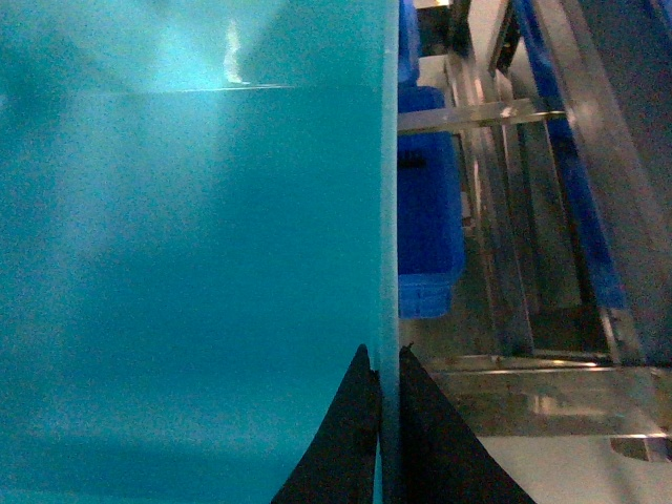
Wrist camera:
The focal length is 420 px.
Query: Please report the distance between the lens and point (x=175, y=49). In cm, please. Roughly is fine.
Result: I'd estimate 20 centimetres.
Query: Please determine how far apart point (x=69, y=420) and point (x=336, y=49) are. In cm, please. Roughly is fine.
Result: Approximately 21 centimetres.
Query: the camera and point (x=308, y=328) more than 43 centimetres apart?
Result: no
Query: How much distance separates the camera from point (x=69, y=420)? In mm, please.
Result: I'd estimate 186 millimetres.
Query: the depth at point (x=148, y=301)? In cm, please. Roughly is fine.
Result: I'd say 20 centimetres.
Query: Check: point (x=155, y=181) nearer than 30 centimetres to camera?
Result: yes
